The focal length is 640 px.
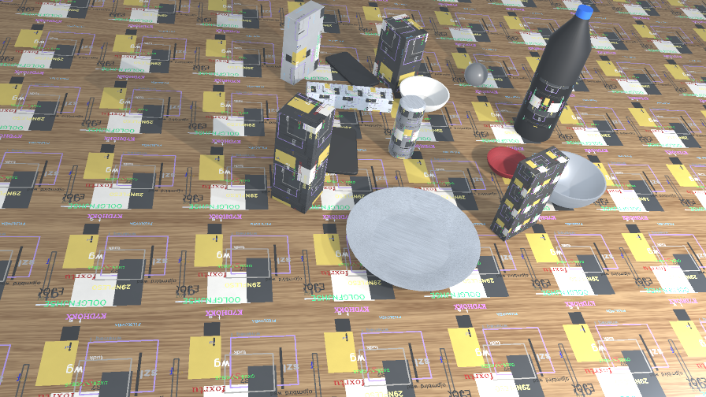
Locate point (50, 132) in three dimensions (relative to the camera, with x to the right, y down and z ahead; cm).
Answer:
(-59.1, -12.8, 124.6)

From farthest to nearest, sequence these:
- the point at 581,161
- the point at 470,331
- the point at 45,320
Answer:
1. the point at 581,161
2. the point at 470,331
3. the point at 45,320

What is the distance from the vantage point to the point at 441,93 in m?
1.49

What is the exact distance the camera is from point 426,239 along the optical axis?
1188 millimetres

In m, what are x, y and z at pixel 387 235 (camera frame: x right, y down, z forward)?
(0.063, 0.068, 1.181)

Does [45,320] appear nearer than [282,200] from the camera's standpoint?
Yes

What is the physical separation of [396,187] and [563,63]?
43.3 cm

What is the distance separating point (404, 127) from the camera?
1.28m

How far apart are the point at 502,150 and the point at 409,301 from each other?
18.17 inches

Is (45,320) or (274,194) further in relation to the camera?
(274,194)

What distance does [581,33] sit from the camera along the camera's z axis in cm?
127.3

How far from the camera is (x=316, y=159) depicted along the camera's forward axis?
1.12 m

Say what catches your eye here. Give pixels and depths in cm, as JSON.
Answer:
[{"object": "bottle", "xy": [555, 77], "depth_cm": 133.0}, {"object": "bowl", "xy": [504, 161], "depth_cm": 137.9}, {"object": "box", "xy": [302, 42], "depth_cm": 140.2}]

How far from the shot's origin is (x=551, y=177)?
1.14m

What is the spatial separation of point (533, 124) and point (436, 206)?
0.35 metres

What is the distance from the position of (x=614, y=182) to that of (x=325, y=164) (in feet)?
2.15

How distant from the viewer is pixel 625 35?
186.6 centimetres

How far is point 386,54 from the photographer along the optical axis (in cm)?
147.5
